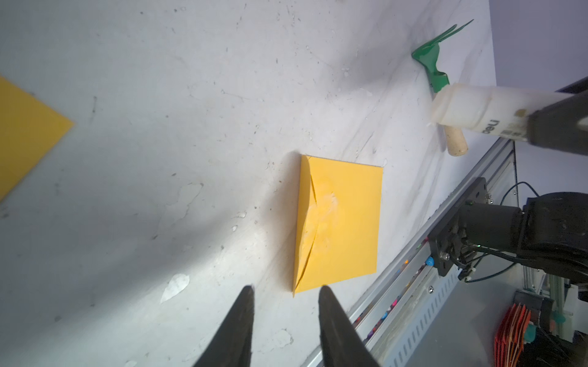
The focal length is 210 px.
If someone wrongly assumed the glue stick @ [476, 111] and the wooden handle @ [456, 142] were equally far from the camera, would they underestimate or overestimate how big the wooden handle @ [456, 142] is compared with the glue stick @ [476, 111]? Underestimate
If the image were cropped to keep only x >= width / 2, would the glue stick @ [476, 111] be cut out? No
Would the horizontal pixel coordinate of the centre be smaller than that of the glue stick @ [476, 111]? Yes
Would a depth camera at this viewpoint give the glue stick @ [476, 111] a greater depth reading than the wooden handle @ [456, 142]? No
